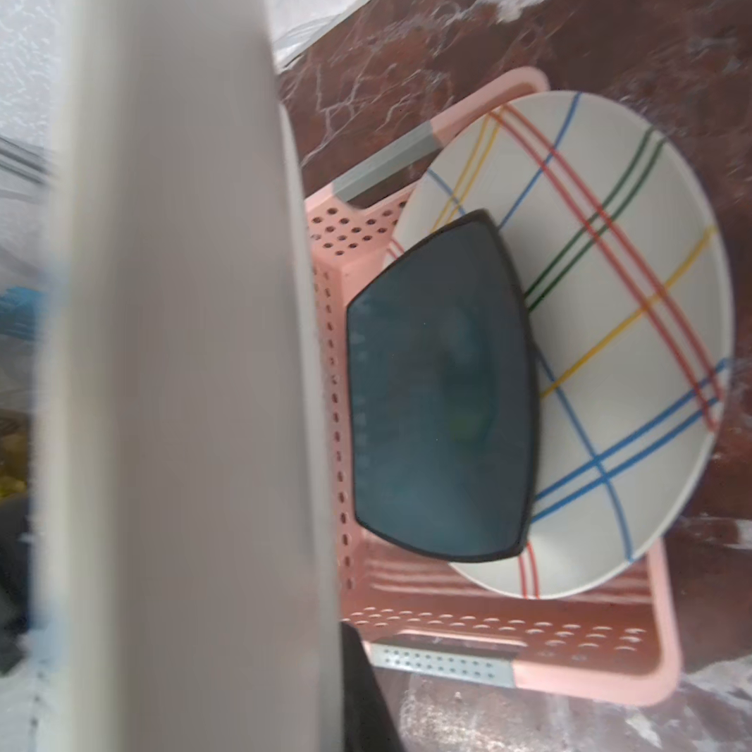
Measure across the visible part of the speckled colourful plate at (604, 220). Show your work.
Physical size ≈ 21.5 cm
Edges: (527, 97), (621, 570)
Apparent size = sqrt((621 - 527)^2 + (570 - 97)^2) = 482 px
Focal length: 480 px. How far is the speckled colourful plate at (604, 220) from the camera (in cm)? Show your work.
Depth = focal length * physical size / apparent size = 480 * 21.5 / 482 = 21.4 cm
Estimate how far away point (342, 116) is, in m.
0.470
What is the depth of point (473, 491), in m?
0.262
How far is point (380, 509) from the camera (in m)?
0.344
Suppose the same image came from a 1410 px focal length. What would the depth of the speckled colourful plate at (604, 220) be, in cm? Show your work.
Depth = focal length * physical size / apparent size = 1410 * 21.5 / 482 = 62.9 cm
